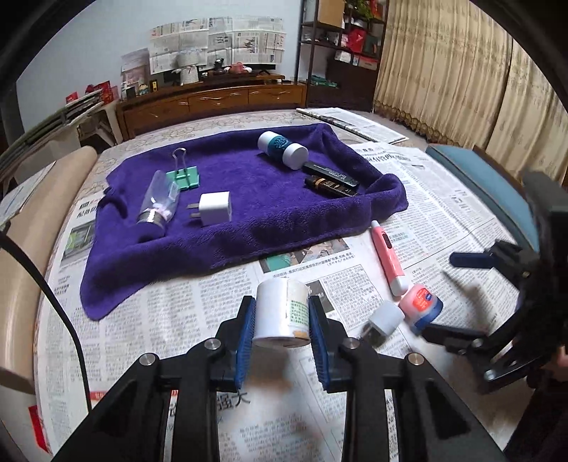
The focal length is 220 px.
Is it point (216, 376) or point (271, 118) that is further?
point (271, 118)

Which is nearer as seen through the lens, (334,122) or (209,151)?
(209,151)

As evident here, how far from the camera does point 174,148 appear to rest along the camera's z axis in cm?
27.8

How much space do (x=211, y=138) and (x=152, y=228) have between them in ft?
0.615

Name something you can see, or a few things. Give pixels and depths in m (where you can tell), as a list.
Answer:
- purple towel (249, 199): 0.242 m
- newspaper-covered tabletop (185, 320): 0.152 m
- clear tube (158, 203)
- green binder clip (185, 174): 0.246 m
- white-and-teal bottle (282, 149): 0.274 m
- white plug adapter (214, 208): 0.194 m

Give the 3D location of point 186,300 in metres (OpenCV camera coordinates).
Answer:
(-0.076, 0.043, 0.163)

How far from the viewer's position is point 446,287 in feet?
0.599

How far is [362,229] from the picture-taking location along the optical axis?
0.222 meters

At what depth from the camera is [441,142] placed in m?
1.654

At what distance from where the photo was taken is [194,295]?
16.6 centimetres

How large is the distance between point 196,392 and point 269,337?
0.046m

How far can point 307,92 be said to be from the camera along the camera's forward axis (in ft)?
6.202

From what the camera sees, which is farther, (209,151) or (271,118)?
(271,118)

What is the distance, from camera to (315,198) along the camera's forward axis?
25.1cm

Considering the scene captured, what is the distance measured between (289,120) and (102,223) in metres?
0.457

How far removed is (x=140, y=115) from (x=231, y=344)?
2.145 m

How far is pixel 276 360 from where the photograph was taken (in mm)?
139

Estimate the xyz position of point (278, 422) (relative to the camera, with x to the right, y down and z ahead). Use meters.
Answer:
(-0.001, 0.114, 0.109)
